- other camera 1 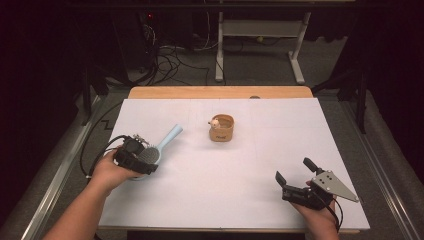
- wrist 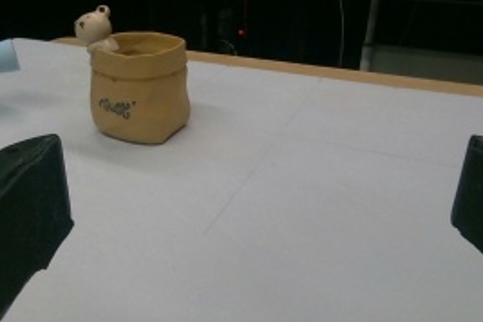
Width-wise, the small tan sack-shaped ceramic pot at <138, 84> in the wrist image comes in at 76 mm.
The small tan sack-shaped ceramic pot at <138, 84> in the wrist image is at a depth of 297 mm.
